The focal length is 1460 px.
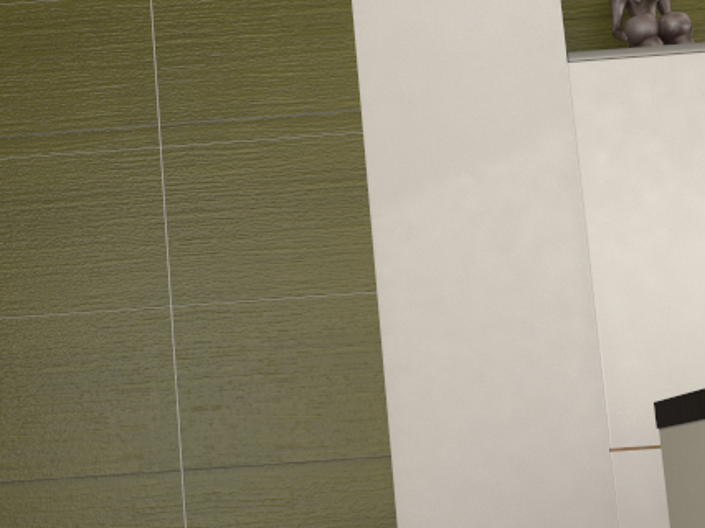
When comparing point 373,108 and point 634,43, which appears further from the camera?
point 634,43

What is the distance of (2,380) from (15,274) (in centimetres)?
27

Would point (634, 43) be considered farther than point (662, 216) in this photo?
Yes

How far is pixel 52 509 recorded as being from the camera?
11.7 feet

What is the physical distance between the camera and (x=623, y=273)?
378 centimetres

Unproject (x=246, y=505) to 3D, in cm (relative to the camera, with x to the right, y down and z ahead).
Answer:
(-26, 60, 360)

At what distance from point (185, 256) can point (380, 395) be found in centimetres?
60

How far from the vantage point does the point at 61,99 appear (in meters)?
3.74

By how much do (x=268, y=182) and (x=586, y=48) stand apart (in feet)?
3.82

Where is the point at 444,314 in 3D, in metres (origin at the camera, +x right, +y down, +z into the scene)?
(0.23, 0.13, 3.72)

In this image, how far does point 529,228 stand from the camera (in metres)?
3.78

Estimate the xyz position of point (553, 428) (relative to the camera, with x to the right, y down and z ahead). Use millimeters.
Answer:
(493, 407, 3695)

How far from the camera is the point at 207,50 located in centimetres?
379

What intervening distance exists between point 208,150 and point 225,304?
0.40m

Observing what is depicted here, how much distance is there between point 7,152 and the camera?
3.70m

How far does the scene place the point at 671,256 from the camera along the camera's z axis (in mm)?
3797

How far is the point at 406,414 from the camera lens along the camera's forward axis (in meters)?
3.67

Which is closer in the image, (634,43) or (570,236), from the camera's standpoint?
(570,236)

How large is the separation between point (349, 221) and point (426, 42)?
516mm

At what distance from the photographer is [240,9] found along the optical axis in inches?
150

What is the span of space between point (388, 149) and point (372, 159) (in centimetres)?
5
